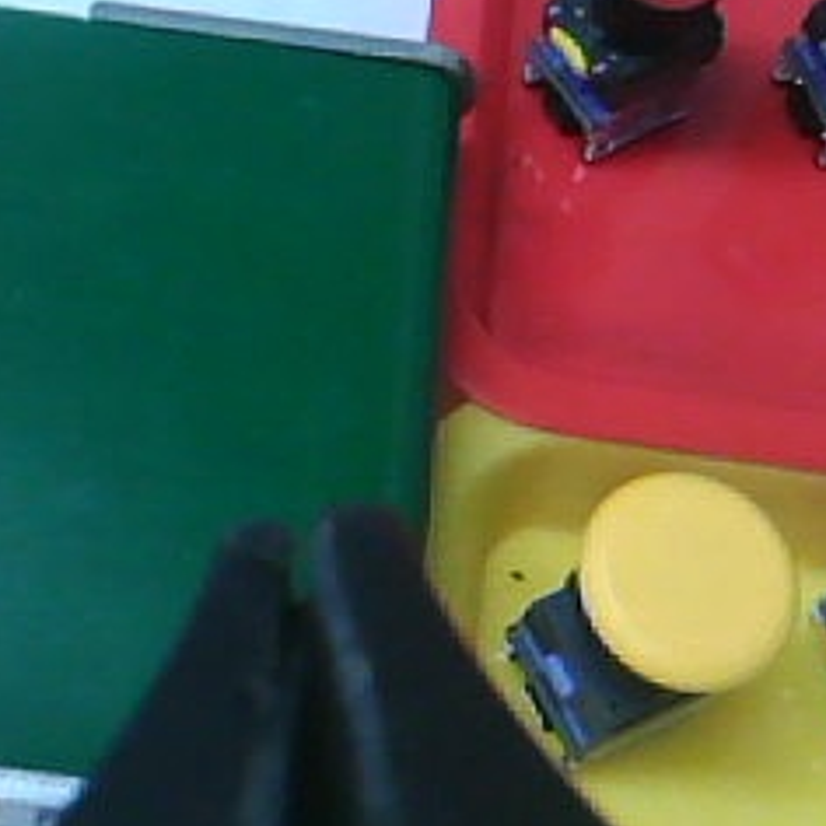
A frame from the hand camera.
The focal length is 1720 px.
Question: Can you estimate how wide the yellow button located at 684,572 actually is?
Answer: 0.04 m

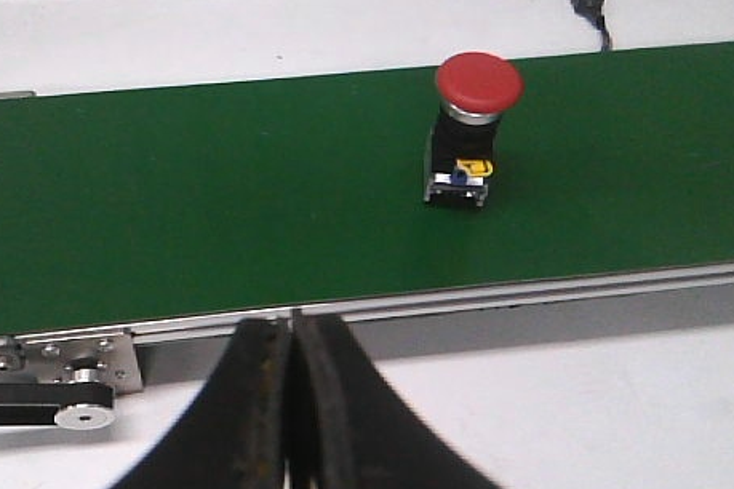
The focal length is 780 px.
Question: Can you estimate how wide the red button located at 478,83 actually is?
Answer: 0.04 m

